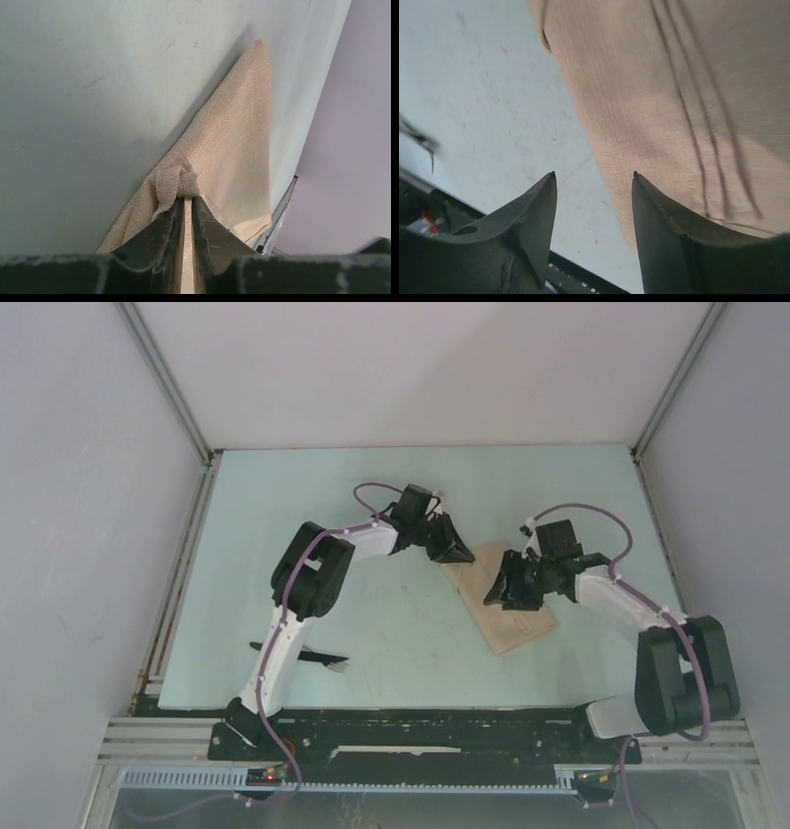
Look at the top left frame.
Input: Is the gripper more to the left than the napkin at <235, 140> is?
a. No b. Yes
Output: b
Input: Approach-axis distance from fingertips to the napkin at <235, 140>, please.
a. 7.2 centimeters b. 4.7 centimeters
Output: b
